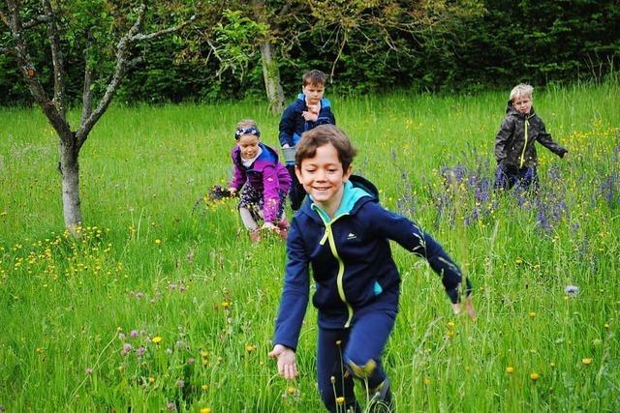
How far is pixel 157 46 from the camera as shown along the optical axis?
20516 mm

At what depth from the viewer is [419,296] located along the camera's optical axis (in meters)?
4.43

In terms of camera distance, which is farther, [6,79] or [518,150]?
[6,79]

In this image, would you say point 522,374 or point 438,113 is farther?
point 438,113

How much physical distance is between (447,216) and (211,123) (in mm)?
9985

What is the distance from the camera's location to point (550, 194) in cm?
615

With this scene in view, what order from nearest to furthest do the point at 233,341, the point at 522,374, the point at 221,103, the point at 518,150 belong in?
the point at 522,374 → the point at 233,341 → the point at 518,150 → the point at 221,103

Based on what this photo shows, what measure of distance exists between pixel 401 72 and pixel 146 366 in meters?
17.1

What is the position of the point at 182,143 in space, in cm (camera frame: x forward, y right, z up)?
(1306, -220, 109)

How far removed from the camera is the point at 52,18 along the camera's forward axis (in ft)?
22.3

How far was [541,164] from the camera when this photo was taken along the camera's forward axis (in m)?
7.99

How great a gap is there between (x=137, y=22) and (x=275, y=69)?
8233 mm

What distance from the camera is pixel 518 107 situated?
288 inches

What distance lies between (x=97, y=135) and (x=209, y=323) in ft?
36.4

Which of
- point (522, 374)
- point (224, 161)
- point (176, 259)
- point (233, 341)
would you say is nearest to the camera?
point (522, 374)

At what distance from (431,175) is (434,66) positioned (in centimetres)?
1189

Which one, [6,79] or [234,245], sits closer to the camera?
[234,245]

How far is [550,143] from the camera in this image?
24.0 feet

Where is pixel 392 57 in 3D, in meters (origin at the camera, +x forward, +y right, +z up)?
(20.00, 2.19, 3.95)

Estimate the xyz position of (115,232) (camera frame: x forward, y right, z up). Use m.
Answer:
(7.24, -1.86, -0.25)

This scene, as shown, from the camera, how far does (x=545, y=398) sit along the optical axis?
11.0ft

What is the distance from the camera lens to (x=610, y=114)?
418 inches

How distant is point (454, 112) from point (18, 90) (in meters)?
13.5
